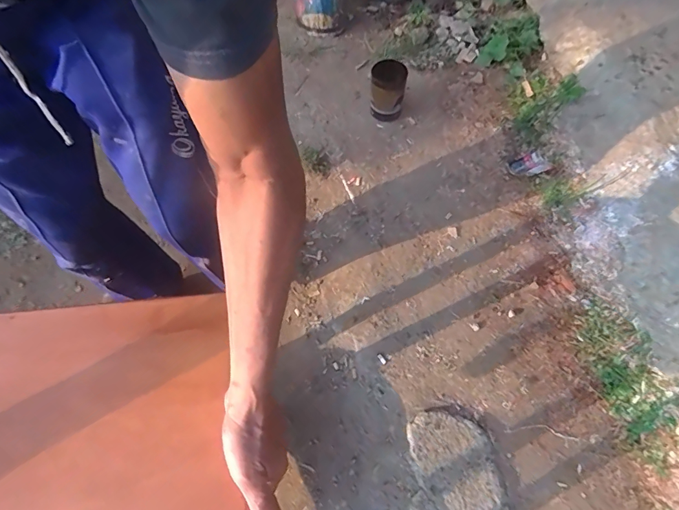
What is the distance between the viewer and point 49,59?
45.0 cm

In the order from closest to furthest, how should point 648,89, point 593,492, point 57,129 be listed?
point 57,129 < point 593,492 < point 648,89

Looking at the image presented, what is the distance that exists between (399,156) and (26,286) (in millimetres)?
1063

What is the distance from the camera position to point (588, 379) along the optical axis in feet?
2.97

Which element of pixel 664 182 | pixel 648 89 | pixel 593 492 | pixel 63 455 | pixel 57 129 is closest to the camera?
pixel 63 455

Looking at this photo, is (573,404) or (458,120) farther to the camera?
(458,120)

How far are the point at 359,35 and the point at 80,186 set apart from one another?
1.14 metres

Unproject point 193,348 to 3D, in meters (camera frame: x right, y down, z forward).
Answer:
(-0.178, 0.114, 0.481)

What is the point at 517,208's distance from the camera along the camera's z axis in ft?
3.59

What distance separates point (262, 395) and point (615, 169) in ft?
3.69

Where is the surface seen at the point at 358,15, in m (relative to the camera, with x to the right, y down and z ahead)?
(0.069, -0.871, 1.439)

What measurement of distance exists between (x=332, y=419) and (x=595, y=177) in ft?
3.10

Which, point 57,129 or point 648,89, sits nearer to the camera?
point 57,129

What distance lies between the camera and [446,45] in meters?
1.38

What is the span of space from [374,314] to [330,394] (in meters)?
0.21

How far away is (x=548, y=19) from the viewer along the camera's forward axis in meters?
1.30

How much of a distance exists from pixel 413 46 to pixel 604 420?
1.24 meters

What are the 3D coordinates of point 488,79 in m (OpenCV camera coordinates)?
(0.471, -0.553, 1.252)

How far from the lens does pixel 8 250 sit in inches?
41.77

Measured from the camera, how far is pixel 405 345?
3.079 ft

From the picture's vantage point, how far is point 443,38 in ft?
4.57

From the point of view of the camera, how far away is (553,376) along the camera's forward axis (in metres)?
0.91

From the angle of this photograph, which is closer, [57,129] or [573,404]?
[57,129]
